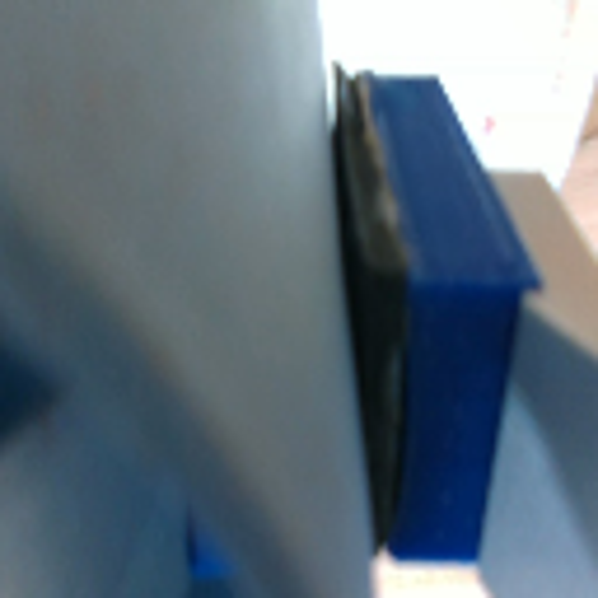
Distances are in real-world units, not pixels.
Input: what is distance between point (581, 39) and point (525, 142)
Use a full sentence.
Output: Measured point to point, point (581, 39) and point (525, 142) are 7.9cm apart.
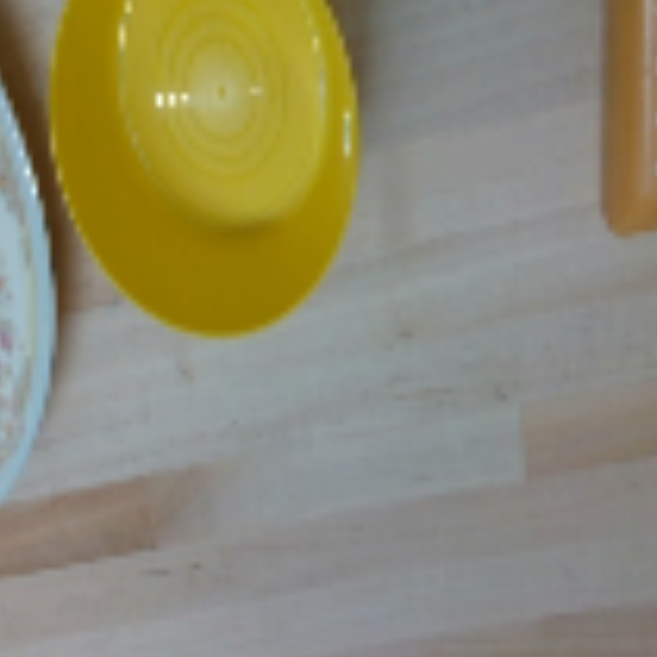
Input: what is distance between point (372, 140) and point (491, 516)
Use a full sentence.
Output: Measured point to point, point (372, 140) and point (491, 516) are 16.3cm apart.
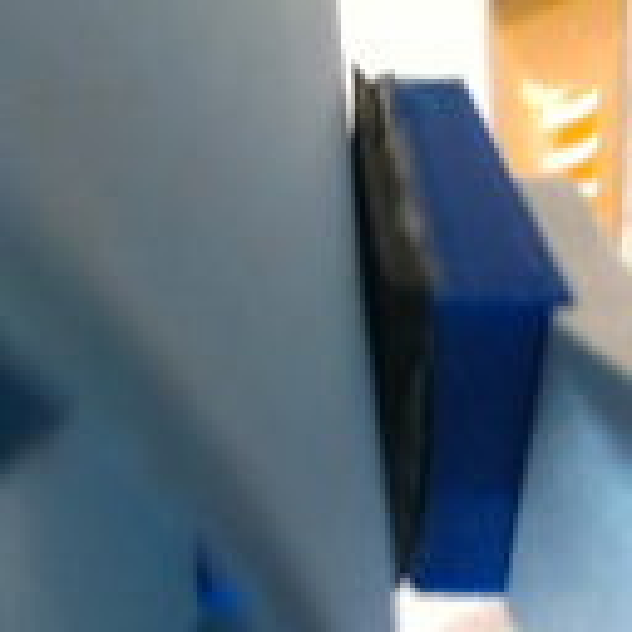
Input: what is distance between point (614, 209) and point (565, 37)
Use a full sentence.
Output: Measured point to point, point (614, 209) and point (565, 37) are 6.3cm apart.
